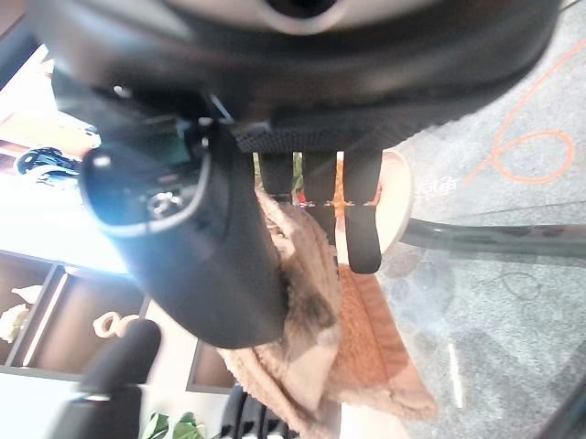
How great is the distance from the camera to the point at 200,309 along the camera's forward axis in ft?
0.23

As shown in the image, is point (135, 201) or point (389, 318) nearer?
point (135, 201)

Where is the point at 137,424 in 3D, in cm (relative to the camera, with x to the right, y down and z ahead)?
(-7.3, 9.3, 12.8)

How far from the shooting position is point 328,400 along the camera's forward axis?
0.393 ft

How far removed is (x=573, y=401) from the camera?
169mm

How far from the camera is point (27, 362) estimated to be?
1.14m

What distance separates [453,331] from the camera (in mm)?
613

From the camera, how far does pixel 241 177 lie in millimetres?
61

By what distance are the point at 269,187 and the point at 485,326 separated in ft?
2.08

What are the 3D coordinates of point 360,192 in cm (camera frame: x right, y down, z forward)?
(2.8, -1.5, 11.2)

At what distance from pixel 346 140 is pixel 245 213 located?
0.097 ft

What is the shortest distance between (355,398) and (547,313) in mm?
547

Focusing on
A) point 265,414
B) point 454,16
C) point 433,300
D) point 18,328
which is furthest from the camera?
point 18,328

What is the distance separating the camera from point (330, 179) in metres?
0.11

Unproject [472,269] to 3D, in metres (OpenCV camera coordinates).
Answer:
(0.404, 0.093, 0.619)

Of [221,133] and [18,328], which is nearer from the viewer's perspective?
[221,133]

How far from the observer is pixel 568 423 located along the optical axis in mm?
167

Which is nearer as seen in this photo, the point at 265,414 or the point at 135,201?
the point at 135,201

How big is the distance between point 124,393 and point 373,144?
0.15 meters

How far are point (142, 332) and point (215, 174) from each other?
134 millimetres

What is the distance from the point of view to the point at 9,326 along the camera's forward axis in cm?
117.5

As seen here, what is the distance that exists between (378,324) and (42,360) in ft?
5.27

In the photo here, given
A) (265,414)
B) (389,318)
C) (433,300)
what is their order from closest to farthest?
(389,318), (265,414), (433,300)
